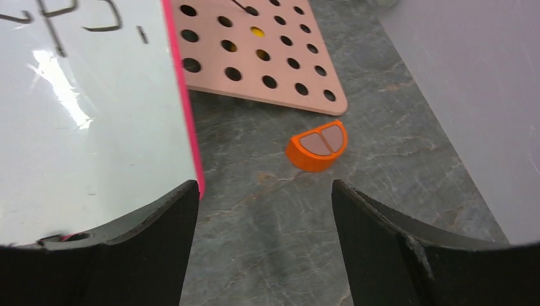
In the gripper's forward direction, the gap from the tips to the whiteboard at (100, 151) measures 47 millimeters.
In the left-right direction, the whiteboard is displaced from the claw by 123 millimeters left.
